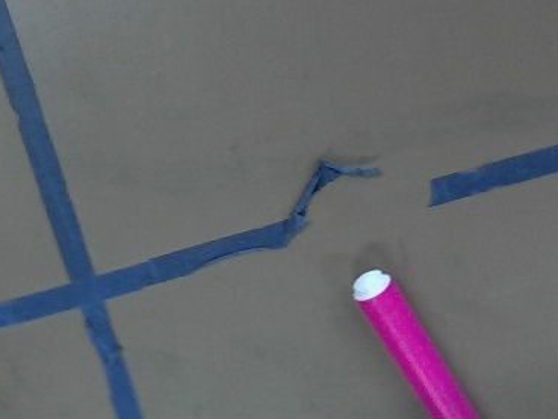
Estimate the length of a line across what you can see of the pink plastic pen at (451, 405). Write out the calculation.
Real size ≈ 1.5 cm
Opposite edges: (433, 417), (466, 396)
Apparent size = √((466 − 433)² + (417 − 396)²) = 39 px
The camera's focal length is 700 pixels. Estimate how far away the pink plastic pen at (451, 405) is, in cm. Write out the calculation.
Depth = focal length × real size ÷ apparent size = 700 × 1.5 ÷ 39 = 26.9 cm
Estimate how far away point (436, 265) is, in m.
0.270
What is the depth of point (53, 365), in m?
0.272
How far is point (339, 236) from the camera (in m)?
0.266
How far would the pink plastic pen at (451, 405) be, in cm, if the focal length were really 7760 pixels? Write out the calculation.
Depth = focal length × real size ÷ apparent size = 7760 × 1.5 ÷ 39 = 298.5 cm
